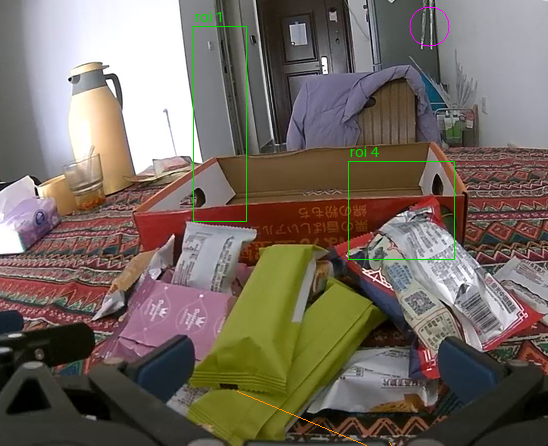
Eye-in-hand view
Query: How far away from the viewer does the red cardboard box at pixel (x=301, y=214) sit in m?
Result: 0.33
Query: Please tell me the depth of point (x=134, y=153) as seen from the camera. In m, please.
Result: 3.08
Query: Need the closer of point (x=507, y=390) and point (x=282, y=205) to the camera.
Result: point (x=507, y=390)
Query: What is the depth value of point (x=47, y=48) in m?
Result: 2.83
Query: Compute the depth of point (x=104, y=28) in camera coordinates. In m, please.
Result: 2.69
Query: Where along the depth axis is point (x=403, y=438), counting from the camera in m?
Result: 0.16
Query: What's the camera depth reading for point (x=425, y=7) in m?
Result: 2.54
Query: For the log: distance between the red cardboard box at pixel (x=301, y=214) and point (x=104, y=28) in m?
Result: 3.28
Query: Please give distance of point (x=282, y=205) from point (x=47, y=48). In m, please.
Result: 3.75
